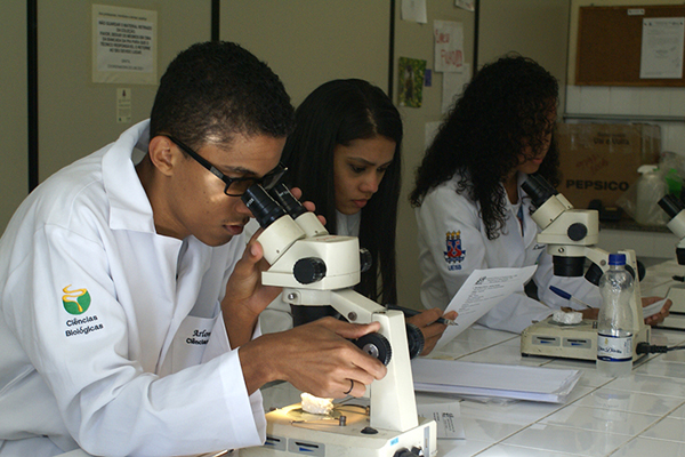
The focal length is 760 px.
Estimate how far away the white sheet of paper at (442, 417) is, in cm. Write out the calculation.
Edge pixels: (418, 413), (460, 413)
Physical size across the line of sight ≈ 7.9 cm
Apparent size = 460 - 418 = 42 px
Distance from the camera = focal length · physical size / apparent size = 760 · 7.9 / 42 = 143.0 cm
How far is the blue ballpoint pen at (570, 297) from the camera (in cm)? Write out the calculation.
Edge pixels: (549, 286), (592, 308)
Physical size across the line of sight ≈ 14.7 cm
Apparent size = √((592 - 549)² + (308 - 286)²) = 48 px
Distance from the camera = focal length · physical size / apparent size = 760 · 14.7 / 48 = 232.8 cm
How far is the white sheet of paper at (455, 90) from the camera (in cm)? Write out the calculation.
Edge pixels: (468, 63), (442, 114)
Physical size across the line of sight ≈ 34.6 cm
Apparent size = √((468 - 442)² + (114 - 63)²) = 57 px
Distance from the camera = focal length · physical size / apparent size = 760 · 34.6 / 57 = 461.3 cm
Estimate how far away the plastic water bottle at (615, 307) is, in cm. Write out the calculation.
Edge pixels: (617, 252), (614, 376)
Physical size across the line of sight ≈ 29.4 cm
Apparent size = √((617 - 614)² + (376 - 252)²) = 124 px
Distance from the camera = focal length · physical size / apparent size = 760 · 29.4 / 124 = 180.2 cm
